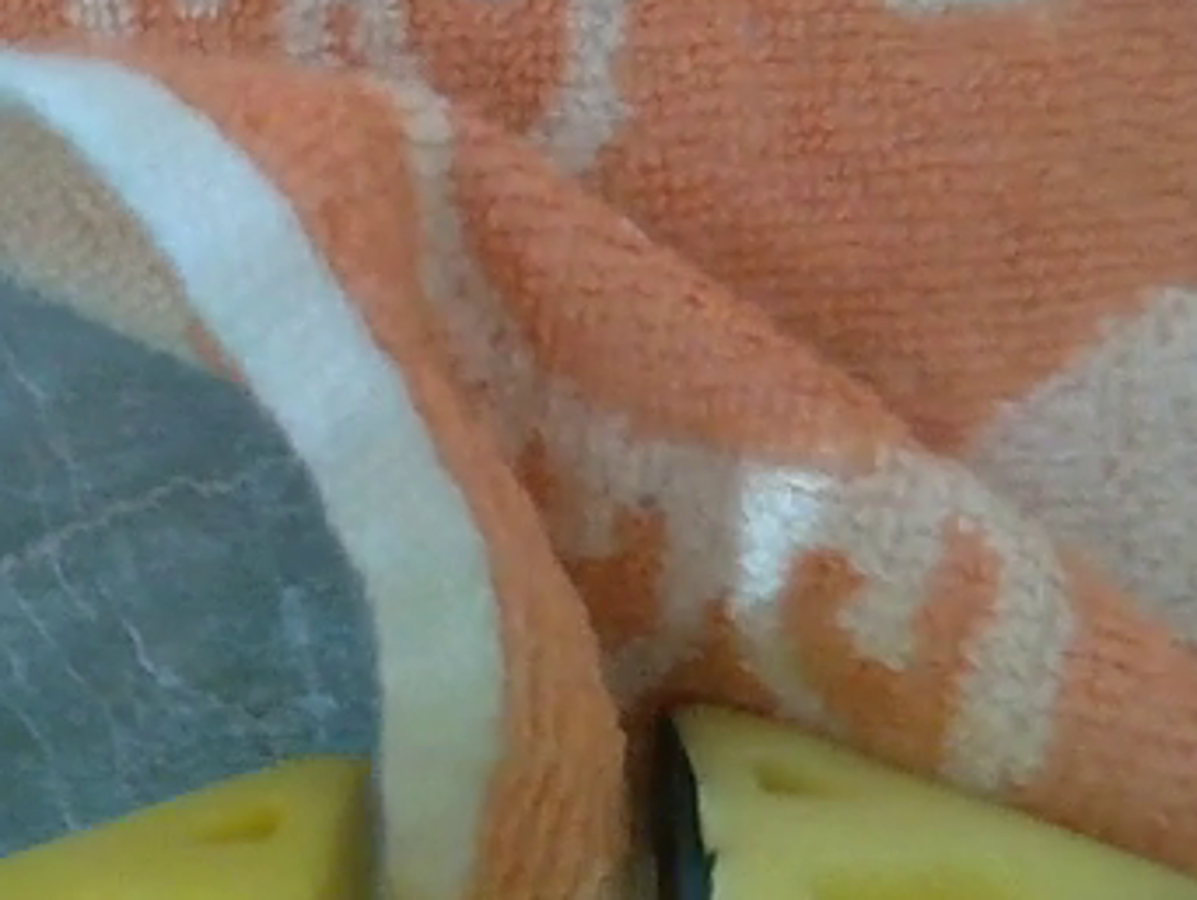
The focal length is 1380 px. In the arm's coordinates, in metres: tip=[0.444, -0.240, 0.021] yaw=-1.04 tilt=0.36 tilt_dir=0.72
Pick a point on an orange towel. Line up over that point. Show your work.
Orange towel: at (1072, 131)
Where the gripper would land: (511, 782)
Gap right in the image ≈ 0.036 m
Gap up in the image ≈ 0.044 m
Image right, in the arm's axes = (cos(yaw), sin(yaw)) = (cos(-1.04), sin(-1.04)) = (0.506, -0.862)
Image up, in the arm's axes = (-sin(yaw), cos(yaw)) = (0.862, 0.506)
Move = gap right × image right + gap up × image up = 0.036 × (0.506, -0.862) + 0.044 × (0.862, 0.506) = (0.056, -0.009) m
Target = tip + move = (0.444, -0.240) + (0.056, -0.009) = (0.500, -0.249) m
Distance to move = √(0.056² + (-0.009)²) = 0.057 m
Lined up before moving (within 0.02 m)? 0.057 ≥ 0.02, so no
